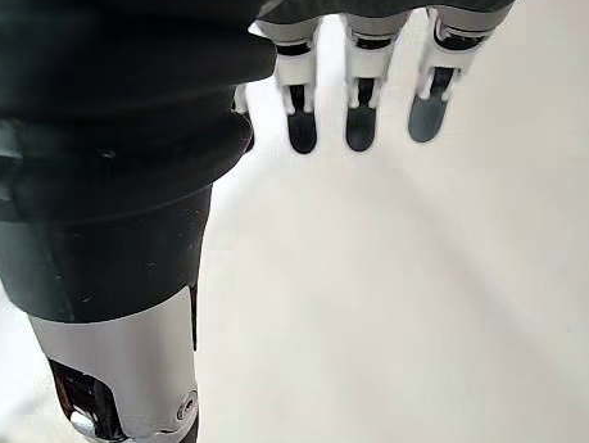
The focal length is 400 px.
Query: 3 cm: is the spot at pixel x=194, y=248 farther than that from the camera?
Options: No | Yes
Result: Yes
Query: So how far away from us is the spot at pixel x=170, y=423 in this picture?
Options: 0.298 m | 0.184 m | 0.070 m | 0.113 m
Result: 0.070 m
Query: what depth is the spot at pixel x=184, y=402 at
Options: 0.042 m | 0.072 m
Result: 0.072 m
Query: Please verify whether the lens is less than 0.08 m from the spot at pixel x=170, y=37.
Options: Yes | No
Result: Yes
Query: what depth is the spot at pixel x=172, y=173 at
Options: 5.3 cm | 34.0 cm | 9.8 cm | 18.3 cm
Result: 5.3 cm
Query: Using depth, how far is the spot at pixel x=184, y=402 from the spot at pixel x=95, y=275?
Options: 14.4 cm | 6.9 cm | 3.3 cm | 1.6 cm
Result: 3.3 cm
